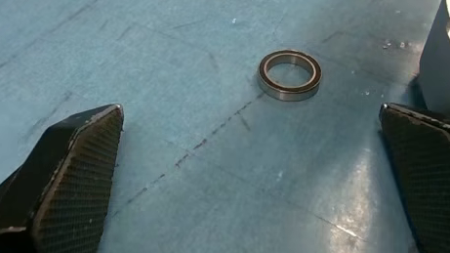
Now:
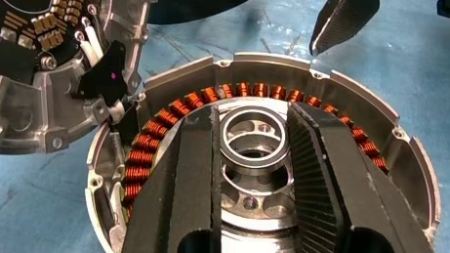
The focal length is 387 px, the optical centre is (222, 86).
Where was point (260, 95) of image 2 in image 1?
out of view
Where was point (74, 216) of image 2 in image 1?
[369, 92]
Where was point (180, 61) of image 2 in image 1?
out of view
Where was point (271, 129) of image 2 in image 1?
out of view
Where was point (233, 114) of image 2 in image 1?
out of view
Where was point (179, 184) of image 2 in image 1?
on the gripper
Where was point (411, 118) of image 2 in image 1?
out of view
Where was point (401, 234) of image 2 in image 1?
on the gripper
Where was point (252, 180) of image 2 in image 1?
out of view
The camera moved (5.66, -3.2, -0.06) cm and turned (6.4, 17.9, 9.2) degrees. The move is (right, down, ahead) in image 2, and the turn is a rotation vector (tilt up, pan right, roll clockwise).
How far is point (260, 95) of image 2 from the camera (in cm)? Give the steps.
Same point in image 1: out of view, so can't triangulate
Estimated depth ≈ 13.9 cm
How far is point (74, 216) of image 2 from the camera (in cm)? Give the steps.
Same point in image 1: (369, 92)
Lens distortion: small
With the camera's turn undone = (369, 92) rotated by (-6.4, -17.9, -9.2) degrees = (245, 121)
Disparity in x = 245 - 74 = 171 px
Pixels from centre = 245 - 222 = 23 px
Depth = (focal length × move right - pixels from centre × move ahead) / disparity = (387 × 5.66 - 23 × (-0.06)) / 171 = (2190.42 - (-1.38)) / 171 = 2191.8 / 171 = 12.8 cm
